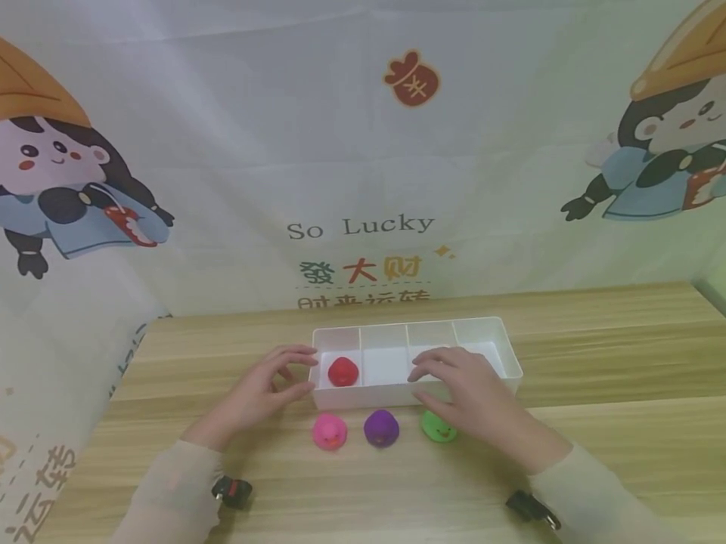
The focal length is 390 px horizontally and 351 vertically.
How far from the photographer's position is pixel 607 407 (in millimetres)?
522

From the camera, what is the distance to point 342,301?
0.734 m

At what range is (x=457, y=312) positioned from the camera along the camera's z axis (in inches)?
26.83

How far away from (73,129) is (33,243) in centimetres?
19.7

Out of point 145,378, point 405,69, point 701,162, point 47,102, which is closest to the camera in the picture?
point 405,69

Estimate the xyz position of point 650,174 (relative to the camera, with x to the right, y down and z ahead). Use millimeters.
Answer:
(389, -147, 536)

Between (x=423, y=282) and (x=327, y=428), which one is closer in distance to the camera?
(x=327, y=428)

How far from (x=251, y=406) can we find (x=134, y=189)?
36.7cm

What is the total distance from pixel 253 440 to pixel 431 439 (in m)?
0.248

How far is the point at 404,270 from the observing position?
25.87 inches

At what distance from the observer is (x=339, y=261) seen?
24.91 inches

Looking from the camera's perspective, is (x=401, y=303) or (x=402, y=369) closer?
(x=402, y=369)

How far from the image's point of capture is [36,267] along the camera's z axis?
552mm

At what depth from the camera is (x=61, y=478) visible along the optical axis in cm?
52.3

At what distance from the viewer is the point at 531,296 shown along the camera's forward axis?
708 mm

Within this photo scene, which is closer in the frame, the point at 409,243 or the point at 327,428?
the point at 327,428

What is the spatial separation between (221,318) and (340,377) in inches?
12.70

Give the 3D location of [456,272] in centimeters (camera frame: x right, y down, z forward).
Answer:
(15.9, 0.2, 66.8)

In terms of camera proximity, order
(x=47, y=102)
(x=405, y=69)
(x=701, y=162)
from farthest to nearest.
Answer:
(x=701, y=162), (x=47, y=102), (x=405, y=69)

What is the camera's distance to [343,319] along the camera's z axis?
28.13 inches

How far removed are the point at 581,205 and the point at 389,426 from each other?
431 mm

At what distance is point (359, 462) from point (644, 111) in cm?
58.6

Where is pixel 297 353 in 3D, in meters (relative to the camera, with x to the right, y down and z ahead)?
(-0.093, 0.129, 0.552)
